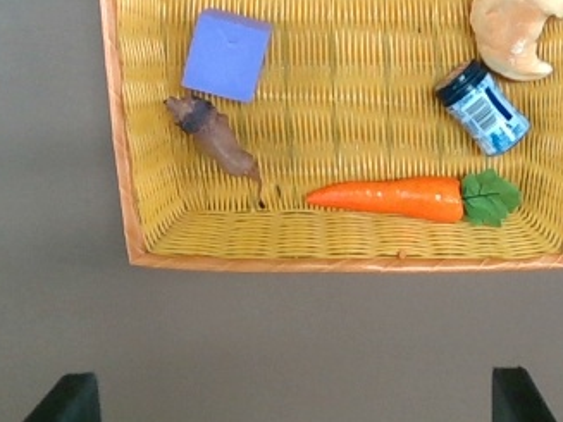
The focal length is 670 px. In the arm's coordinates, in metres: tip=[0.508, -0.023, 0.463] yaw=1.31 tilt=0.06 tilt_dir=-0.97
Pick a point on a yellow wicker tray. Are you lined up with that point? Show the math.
Yellow wicker tray: pixel (123, 99)
Going straight down, the gripper lands at: (344, 123)
Gap right in the picture ≈ -0.181 m
Gap up in the picture ≈ 0.030 m
Picture right, in the arm's axes = (cos(yaw), sin(yaw)) = (cos(1.31), sin(1.31)) = (0.258, 0.966)
Picture up, in the arm's axes = (-sin(yaw), cos(yaw)) = (-0.966, 0.258)
Move = gap right × picture right + gap up × picture up = -0.181 × (0.258, 0.966) + 0.030 × (-0.966, 0.258) = (-0.076, -0.167) m
Target = tip + move = (0.508, -0.023) + (-0.076, -0.167) = (0.432, -0.190) m
Distance to move = √((-0.076)² + (-0.167)²) = 0.183 m
Lined up (within 0.02 m)? 0.183 ≥ 0.02, so no
